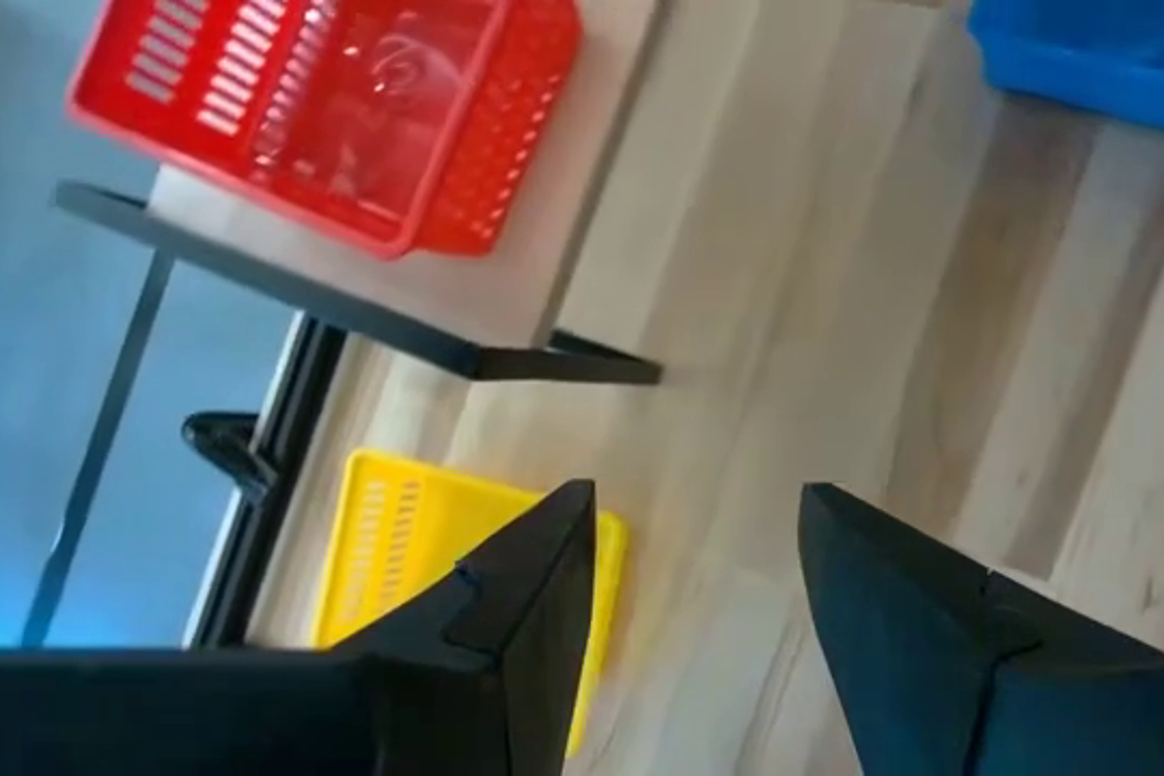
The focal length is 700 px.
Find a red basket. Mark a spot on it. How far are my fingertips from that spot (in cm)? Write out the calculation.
Where the fingertips would meet: at (712, 516), depth ≈ 11.0 cm
Red basket: at (356, 108), depth ≈ 26.5 cm
Forward = object depth − fingertip depth = 26.5 − 11.0 = 15.5 cm
Right of the fingertips ≈ -12.1 cm
Down from the fingertips ≈ -12.8 cm
Total distance = √(forward² + right² + down²) = √(15.5² + (-12.1)² + (-12.8)²) = 23.5 cm
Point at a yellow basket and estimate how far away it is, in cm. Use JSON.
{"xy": [419, 514], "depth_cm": 40.5}
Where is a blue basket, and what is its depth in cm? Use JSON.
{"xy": [1156, 44], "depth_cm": 31.9}
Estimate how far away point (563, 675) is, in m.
0.08
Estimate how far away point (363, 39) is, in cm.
26.7
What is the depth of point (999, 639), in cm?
6.1
